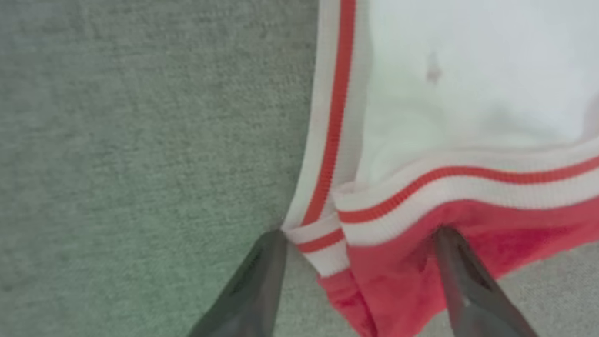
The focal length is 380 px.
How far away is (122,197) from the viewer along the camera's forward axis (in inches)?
4.37

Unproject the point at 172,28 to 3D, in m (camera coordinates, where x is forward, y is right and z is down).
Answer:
(0.099, -0.030, -0.034)

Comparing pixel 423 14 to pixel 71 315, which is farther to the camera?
pixel 71 315

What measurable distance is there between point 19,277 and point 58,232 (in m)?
0.019

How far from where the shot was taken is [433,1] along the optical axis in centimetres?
8.4

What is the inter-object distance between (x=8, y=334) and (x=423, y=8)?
0.488 ft

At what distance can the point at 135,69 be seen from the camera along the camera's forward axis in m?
0.101

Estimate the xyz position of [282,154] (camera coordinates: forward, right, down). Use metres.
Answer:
(0.109, -0.004, -0.004)

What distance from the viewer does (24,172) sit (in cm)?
10.8

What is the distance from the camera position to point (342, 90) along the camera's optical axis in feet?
0.320

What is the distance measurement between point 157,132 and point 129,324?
6.2 centimetres

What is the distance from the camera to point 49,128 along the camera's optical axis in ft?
0.344

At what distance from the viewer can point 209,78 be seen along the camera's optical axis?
0.336 ft

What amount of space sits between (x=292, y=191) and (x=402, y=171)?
0.033 meters

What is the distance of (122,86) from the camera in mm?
102

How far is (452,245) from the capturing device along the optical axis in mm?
90

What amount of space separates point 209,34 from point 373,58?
41 millimetres

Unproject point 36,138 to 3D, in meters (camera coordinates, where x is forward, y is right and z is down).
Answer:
(0.106, -0.065, -0.007)
